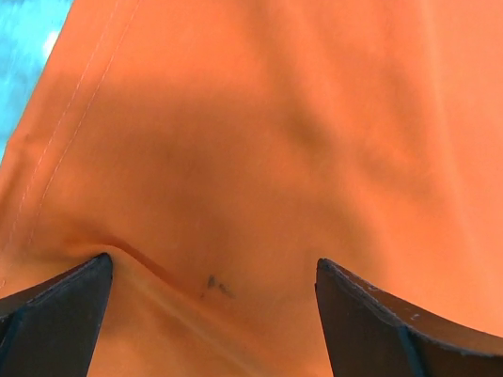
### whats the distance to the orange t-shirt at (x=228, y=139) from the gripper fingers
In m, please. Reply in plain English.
The distance from the fingertips to the orange t-shirt is 0.051 m.

